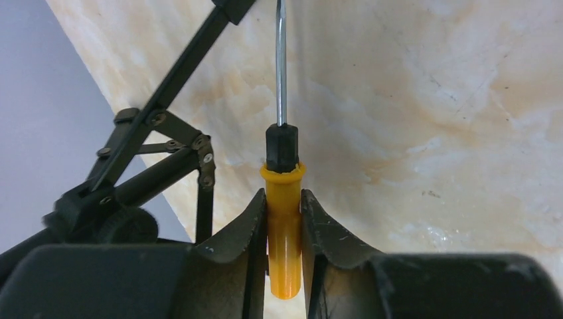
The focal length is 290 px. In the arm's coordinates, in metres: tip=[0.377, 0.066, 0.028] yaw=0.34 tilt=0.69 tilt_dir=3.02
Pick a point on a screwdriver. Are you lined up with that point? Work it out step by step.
Screwdriver: pixel (283, 179)
Going straight down, the gripper lands at: (298, 185)
Offset right in the picture ≈ 0.014 m (as if seen from straight overhead; perspective puts the point's pixel left of the landing spot)
Offset up in the picture ≈ 0.030 m
Picture right, in the arm's axes = (cos(yaw), sin(yaw)) = (cos(0.34), sin(0.34)) = (0.943, 0.333)
Picture up, in the arm's axes = (-sin(yaw), cos(yaw)) = (-0.333, 0.943)
Move = offset right · picture right + offset up · picture up = 0.014 · (0.943, 0.333) + 0.030 · (-0.333, 0.943) = (0.003, 0.033) m
Target = tip + move = (0.377, 0.066) + (0.003, 0.033) = (0.380, 0.099) m
Length of the move = √(0.003² + 0.033²) = 0.033 m
Lined up (within 0.02 m)? 0.033 ≥ 0.02, so no
